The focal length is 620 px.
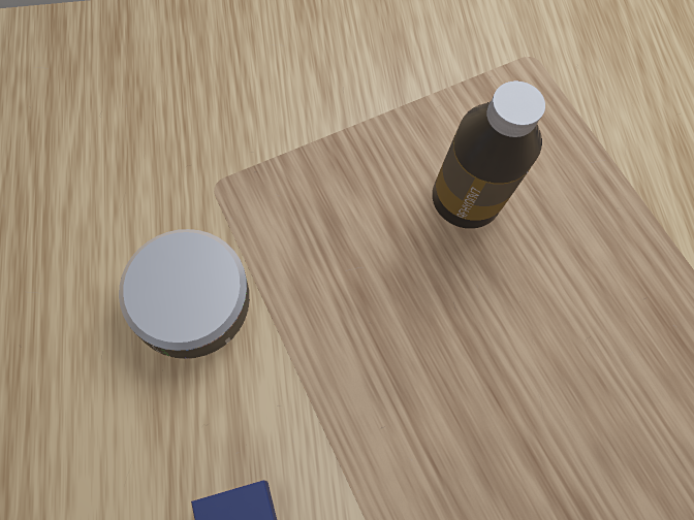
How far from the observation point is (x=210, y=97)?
0.49 metres

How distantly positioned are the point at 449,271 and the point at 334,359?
0.11 metres

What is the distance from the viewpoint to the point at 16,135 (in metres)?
0.47

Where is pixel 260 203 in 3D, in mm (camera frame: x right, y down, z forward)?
(-65, -43, 463)

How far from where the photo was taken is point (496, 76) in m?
0.52

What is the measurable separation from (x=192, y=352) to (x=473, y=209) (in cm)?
21.6

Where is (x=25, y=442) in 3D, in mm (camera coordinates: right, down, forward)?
(-211, 120, 391)

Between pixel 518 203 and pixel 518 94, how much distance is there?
12.7 cm

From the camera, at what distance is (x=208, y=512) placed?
34.6cm

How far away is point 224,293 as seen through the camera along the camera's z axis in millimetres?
401

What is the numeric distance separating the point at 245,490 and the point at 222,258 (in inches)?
5.83

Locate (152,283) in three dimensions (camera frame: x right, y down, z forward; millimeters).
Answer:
(-129, 15, 400)

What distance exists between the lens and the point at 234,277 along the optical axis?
405mm

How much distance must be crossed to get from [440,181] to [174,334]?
214 millimetres

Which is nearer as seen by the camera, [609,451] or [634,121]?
[609,451]

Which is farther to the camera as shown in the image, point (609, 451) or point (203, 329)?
point (609, 451)

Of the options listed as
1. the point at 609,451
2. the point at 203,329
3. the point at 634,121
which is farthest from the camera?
the point at 634,121

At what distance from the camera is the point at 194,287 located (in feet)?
1.31

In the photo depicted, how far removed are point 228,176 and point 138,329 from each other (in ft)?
0.47

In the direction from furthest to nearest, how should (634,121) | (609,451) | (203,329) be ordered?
1. (634,121)
2. (609,451)
3. (203,329)

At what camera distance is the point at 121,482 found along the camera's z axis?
0.39 metres

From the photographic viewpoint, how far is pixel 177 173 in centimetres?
46.9
